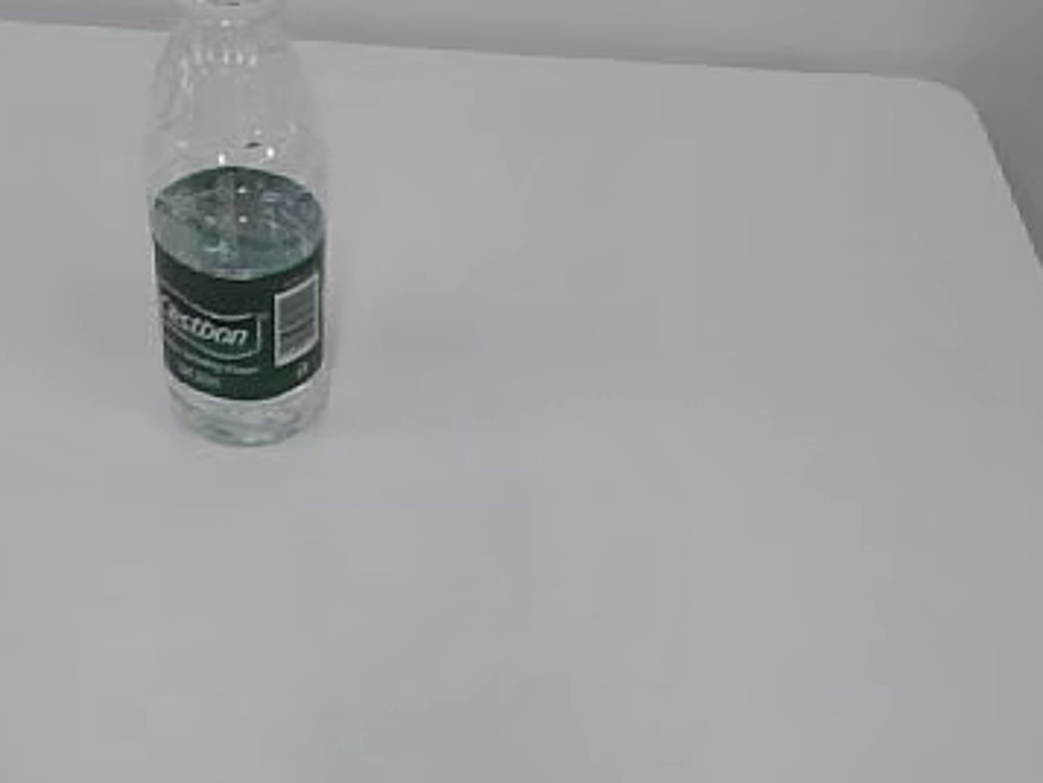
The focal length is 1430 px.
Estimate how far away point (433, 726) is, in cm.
44.7
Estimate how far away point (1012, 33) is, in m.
0.707
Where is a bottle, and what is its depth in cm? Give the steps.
Pixel: (241, 226)
Edge pixels: (147, 198), (325, 195)
Apparent size = √((325 - 147)² + (198 - 195)²) = 178 px
Actual size ≈ 5.5 cm
Distance from the camera = focal length · actual size / apparent size = 1430 · 5.5 / 178 = 44.2 cm
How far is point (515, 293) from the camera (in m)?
0.590
